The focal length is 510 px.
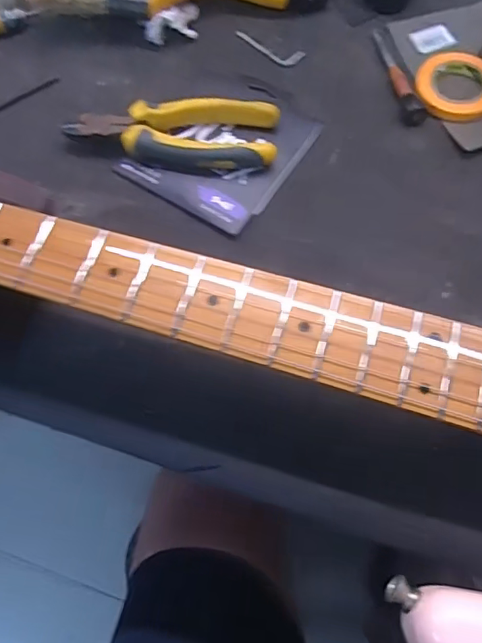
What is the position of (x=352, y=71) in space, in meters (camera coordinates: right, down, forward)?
(0.087, -0.194, 0.397)

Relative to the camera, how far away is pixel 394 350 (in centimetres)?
24.7

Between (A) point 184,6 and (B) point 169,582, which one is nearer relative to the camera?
(A) point 184,6

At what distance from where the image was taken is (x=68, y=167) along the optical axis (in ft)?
1.229

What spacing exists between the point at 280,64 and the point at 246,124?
74 mm

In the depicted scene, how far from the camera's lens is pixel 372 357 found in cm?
24.6

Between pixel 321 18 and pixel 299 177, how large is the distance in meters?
0.159

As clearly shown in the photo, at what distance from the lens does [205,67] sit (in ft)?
1.346

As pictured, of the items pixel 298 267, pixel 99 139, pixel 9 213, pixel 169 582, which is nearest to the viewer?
pixel 9 213

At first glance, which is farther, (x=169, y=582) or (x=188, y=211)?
(x=169, y=582)

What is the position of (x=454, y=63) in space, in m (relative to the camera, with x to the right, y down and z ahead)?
(0.164, -0.199, 0.393)

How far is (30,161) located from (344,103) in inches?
9.38

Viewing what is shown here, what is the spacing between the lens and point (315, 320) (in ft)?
0.834

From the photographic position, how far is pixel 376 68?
15.58 inches

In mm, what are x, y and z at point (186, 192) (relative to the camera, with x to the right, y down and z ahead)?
(-38, -91, 358)

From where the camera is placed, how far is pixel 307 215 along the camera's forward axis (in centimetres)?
35.4

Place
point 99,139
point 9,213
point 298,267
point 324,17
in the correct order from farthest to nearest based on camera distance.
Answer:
point 324,17
point 99,139
point 298,267
point 9,213

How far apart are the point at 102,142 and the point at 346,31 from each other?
0.717ft

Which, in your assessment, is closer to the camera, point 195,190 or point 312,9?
point 195,190

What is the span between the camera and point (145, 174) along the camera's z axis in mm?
367

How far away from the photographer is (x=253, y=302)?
10.09 inches

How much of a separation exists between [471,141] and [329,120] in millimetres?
103

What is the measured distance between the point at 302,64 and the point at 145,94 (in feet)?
0.415
